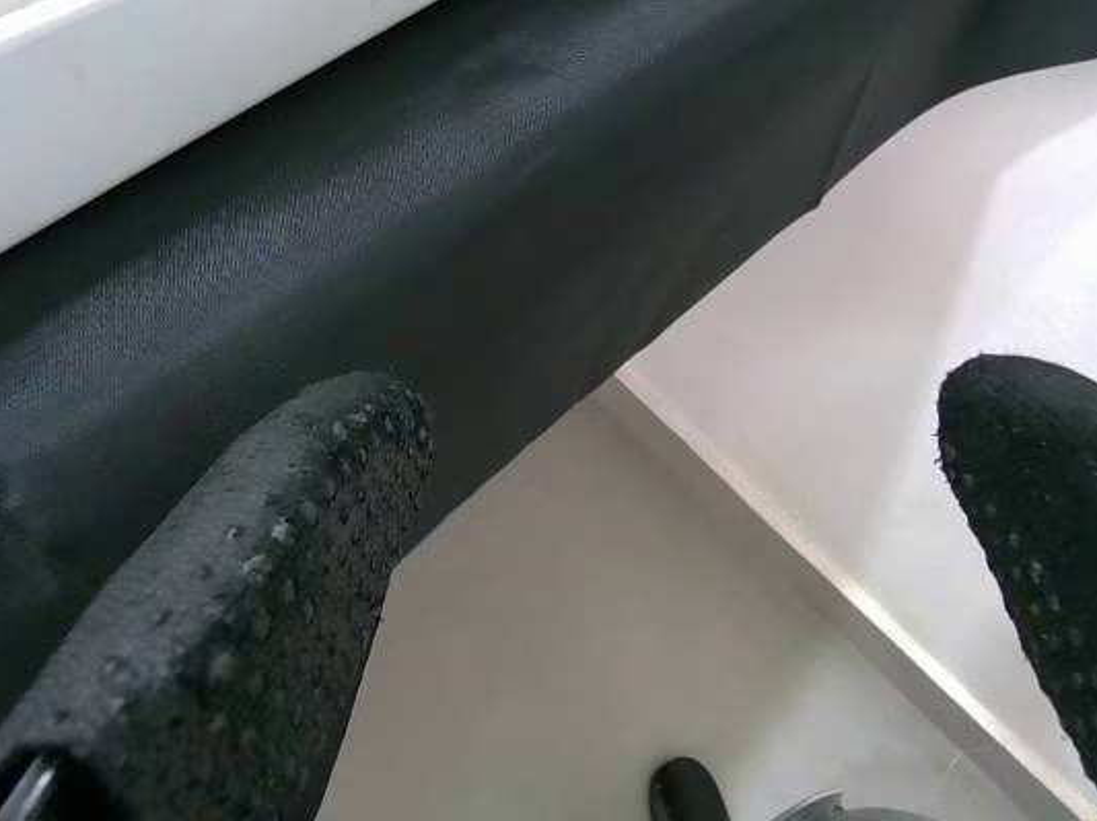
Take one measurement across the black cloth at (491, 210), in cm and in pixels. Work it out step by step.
Physical size ≈ 11.0 cm
Edge pixels: (389, 32), (592, 386)
Size in the image = sqrt((592 - 389)^2 + (386 - 32)^2) = 408 px
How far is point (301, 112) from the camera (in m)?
0.171
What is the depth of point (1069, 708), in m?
0.076
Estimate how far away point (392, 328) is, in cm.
16.9
